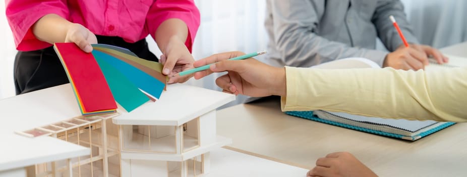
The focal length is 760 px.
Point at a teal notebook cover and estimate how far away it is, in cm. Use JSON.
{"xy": [376, 124], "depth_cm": 141.4}
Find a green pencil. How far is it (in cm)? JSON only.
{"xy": [208, 66], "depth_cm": 122.7}
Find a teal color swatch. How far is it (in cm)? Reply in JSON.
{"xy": [133, 75], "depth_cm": 120.3}
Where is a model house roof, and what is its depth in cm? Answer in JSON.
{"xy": [175, 106], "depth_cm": 115.2}
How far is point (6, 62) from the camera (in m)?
1.739
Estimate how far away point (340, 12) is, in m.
1.969
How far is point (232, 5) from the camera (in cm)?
224.1
